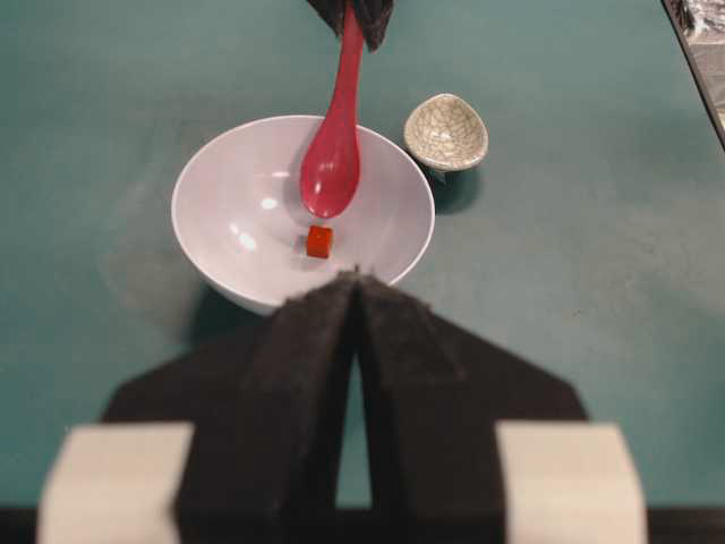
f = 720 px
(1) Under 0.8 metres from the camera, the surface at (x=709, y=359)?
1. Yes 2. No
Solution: 1
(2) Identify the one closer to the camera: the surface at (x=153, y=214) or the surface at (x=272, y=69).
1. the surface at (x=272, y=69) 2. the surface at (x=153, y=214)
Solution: 2
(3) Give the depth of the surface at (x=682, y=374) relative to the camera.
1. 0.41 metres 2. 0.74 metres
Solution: 1
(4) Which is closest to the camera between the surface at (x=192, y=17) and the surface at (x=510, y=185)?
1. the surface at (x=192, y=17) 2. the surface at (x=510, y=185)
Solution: 2
